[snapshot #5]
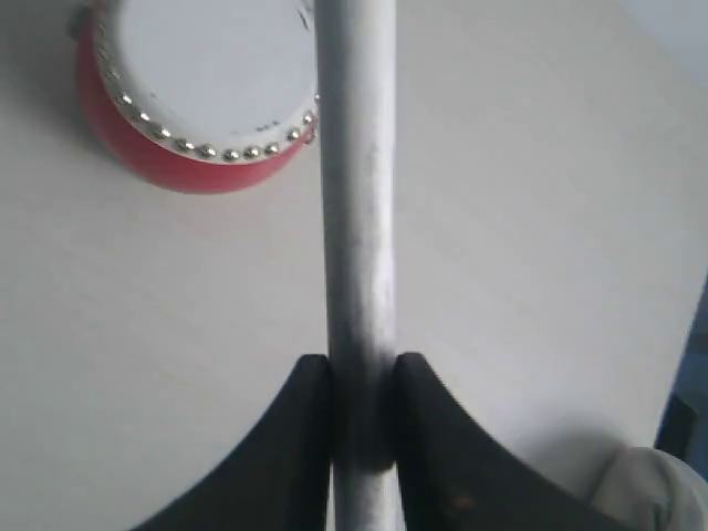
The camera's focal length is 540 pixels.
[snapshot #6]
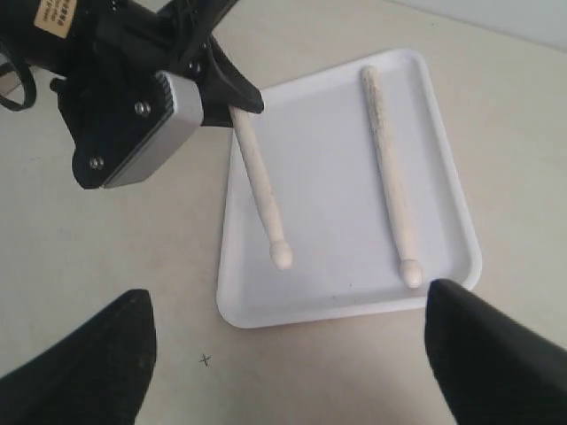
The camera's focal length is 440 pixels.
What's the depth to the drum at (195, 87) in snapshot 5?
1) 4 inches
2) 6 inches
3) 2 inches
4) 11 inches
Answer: 4
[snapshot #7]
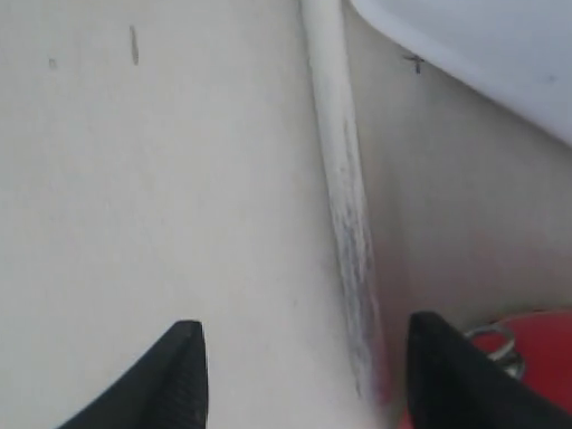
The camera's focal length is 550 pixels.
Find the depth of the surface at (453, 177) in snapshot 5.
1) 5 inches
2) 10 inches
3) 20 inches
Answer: 3
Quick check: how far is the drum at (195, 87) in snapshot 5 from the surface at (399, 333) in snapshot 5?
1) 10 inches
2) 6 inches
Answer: 1
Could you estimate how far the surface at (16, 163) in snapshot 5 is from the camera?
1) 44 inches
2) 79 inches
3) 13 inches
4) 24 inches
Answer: 3
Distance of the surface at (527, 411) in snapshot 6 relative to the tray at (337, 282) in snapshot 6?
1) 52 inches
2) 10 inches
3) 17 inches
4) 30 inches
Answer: 2
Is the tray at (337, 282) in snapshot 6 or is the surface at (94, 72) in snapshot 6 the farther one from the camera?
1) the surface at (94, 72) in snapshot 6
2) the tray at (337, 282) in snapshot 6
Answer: 2
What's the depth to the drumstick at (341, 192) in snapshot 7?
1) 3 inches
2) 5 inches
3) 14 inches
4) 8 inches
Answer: 4
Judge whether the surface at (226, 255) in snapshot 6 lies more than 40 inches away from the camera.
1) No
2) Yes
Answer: 1
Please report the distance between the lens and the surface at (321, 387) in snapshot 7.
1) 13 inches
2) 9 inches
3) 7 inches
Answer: 2
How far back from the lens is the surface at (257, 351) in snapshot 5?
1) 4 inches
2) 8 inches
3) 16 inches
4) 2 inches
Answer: 3
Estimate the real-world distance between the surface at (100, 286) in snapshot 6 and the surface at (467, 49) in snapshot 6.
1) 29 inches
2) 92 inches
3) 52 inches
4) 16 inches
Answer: 4
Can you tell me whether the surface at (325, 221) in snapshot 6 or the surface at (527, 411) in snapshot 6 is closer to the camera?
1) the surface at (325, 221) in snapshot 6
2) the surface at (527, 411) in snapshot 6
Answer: 2
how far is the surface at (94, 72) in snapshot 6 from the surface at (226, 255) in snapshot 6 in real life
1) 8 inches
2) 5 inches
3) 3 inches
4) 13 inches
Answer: 1
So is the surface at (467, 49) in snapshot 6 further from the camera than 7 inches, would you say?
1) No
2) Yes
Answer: 2
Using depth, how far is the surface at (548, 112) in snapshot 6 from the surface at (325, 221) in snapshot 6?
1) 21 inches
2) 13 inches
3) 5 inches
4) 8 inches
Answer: 4
